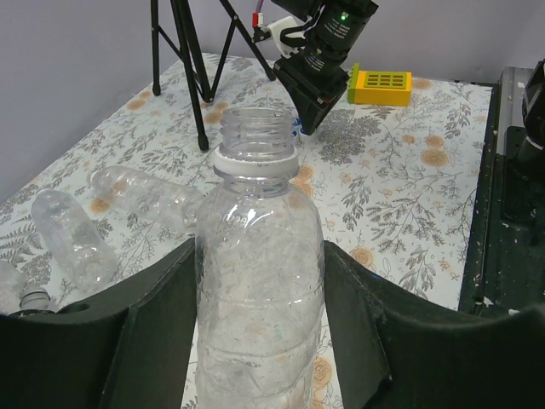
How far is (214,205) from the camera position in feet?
0.416

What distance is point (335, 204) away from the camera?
0.477m

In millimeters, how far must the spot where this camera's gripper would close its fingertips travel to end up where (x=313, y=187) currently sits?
367

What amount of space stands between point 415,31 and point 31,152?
2.527 feet

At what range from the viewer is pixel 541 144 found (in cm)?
41.3

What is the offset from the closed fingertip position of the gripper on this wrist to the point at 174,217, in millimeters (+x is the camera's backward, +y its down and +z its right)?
(-321, -4, -126)

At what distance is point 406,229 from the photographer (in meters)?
0.436

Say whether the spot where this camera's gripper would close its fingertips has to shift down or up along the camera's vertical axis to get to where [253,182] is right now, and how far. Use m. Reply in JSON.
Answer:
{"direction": "up", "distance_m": 0.027}

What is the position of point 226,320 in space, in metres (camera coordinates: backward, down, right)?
(-0.126, 0.043, -0.015)

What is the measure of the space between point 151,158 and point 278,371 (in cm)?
53.5

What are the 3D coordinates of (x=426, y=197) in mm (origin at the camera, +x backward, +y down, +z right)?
(-466, -15, 225)

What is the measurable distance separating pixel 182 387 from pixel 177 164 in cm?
50.2

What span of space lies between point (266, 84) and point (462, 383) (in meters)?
0.730

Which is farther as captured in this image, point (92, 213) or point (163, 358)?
point (92, 213)

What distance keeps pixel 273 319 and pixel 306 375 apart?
40 millimetres

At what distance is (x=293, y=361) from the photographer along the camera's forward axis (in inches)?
5.25

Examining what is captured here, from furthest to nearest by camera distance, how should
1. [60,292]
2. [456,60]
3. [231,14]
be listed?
[456,60], [231,14], [60,292]

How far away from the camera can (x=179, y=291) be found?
0.358 feet

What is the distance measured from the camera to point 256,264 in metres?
0.120

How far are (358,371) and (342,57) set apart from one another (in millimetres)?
440

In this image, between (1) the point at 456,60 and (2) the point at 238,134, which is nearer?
(2) the point at 238,134

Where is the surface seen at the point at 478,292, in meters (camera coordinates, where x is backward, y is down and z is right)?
(-0.375, 0.096, 0.241)

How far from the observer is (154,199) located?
1.619 ft

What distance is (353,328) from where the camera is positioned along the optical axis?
0.092 meters

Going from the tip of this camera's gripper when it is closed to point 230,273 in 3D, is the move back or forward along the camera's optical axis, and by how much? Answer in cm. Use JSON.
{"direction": "back", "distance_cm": 2.8}

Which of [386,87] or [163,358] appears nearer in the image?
[163,358]

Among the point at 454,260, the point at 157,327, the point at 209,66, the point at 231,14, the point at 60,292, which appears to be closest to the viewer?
the point at 157,327
